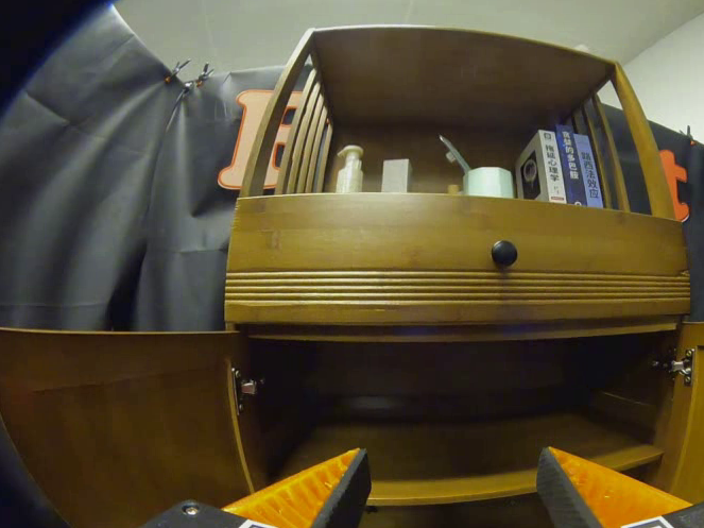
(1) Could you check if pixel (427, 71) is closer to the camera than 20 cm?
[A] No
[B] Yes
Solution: A
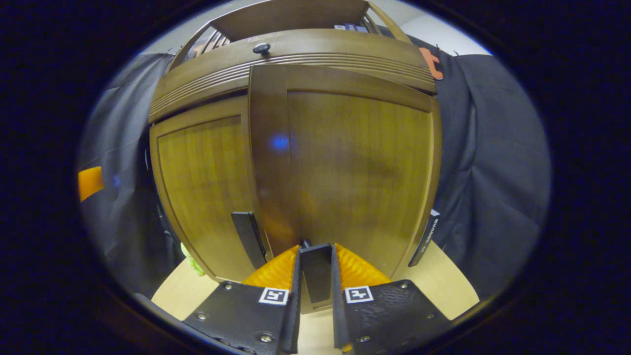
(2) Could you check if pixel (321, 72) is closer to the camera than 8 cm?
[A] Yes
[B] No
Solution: B
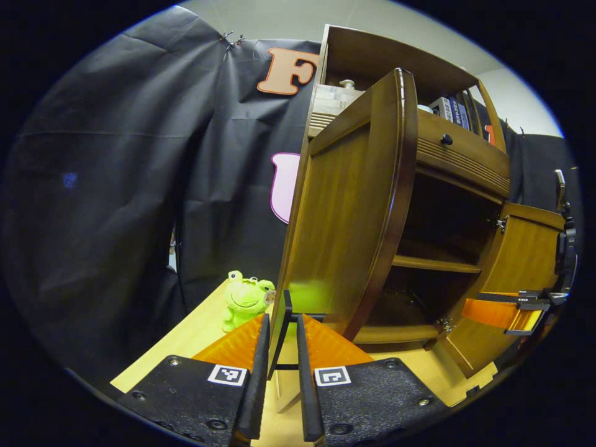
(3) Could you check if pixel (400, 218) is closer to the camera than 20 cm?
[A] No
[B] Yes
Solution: B
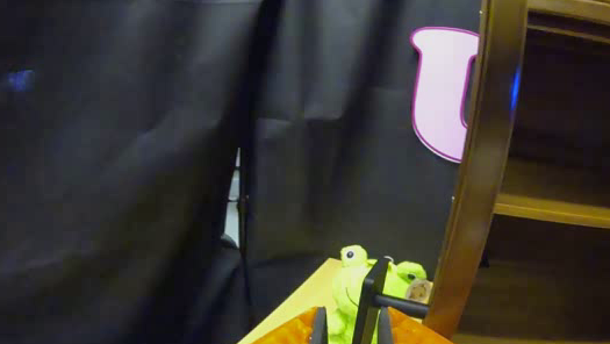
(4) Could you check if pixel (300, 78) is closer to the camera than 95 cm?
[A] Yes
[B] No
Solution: A
